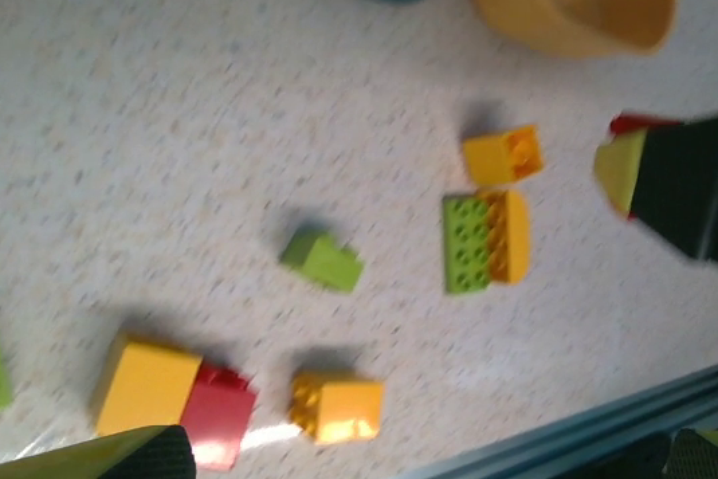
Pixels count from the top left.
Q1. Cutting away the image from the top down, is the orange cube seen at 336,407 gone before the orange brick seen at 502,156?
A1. no

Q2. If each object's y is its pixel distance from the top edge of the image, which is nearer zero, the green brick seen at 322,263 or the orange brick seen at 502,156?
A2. the orange brick

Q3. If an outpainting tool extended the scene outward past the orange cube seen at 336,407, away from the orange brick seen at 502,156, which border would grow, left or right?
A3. left

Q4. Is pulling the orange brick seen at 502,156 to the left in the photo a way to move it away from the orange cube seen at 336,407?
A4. no

